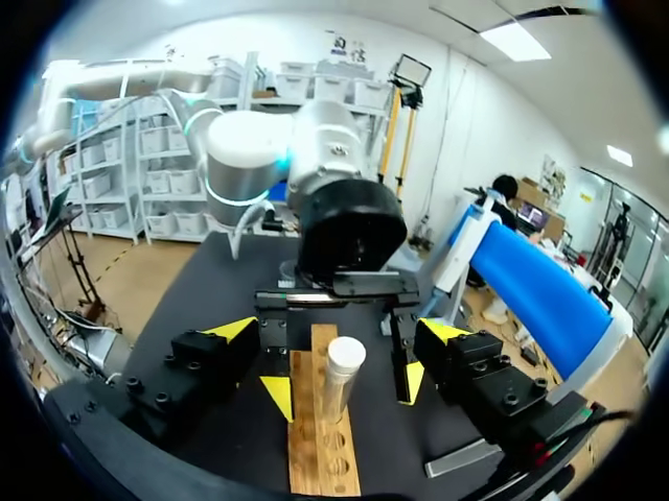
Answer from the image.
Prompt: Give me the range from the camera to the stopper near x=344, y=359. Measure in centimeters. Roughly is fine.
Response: About 11 cm from the camera.

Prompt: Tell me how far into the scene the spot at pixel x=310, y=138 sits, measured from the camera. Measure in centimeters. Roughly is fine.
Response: Somewhere near 22 cm.

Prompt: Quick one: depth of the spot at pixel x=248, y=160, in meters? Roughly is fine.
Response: I'd estimate 0.22 m.

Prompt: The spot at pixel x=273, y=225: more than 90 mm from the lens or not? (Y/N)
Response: Y

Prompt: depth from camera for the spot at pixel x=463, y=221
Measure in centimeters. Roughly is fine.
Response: The spot at pixel x=463, y=221 sits about 28 cm away.

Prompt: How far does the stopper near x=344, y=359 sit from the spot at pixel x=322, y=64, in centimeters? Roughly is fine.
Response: ~242 cm

